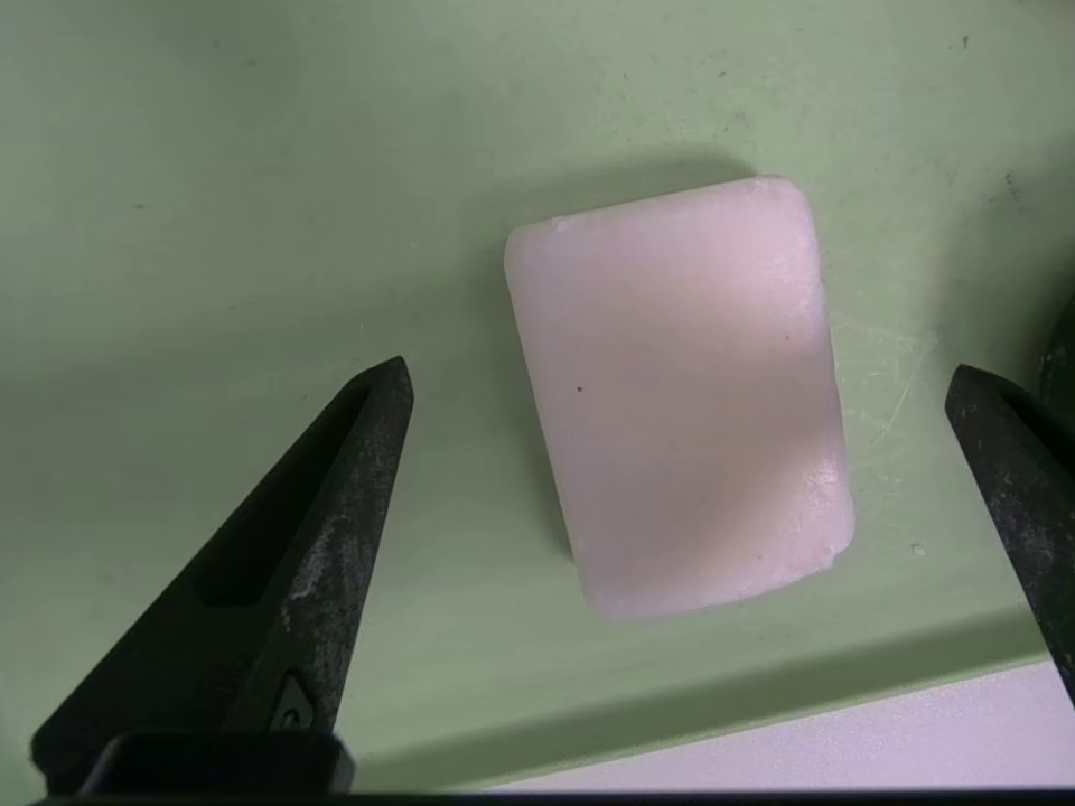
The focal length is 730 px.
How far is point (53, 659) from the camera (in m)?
0.17
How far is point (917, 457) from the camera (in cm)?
17.5
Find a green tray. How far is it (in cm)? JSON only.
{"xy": [227, 180], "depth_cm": 15.3}
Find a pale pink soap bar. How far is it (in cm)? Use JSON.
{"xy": [665, 287], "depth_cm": 13.6}
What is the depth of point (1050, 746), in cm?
19.7
